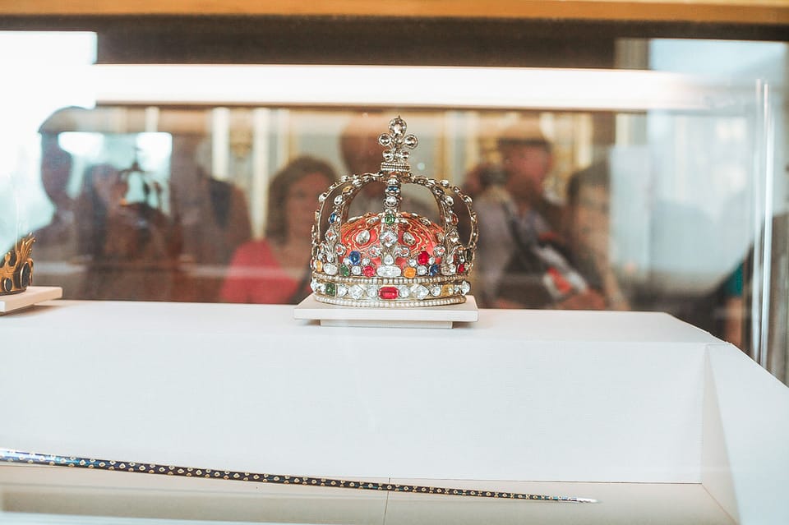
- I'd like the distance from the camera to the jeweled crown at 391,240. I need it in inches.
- 52.0 in.
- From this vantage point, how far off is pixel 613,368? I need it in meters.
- 1.236 m.
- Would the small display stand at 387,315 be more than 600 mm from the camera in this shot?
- Yep.
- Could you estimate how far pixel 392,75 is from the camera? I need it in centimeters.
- 170.8 cm.
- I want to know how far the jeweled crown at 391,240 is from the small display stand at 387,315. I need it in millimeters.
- 97 mm.
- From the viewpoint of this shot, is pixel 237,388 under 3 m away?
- Yep.
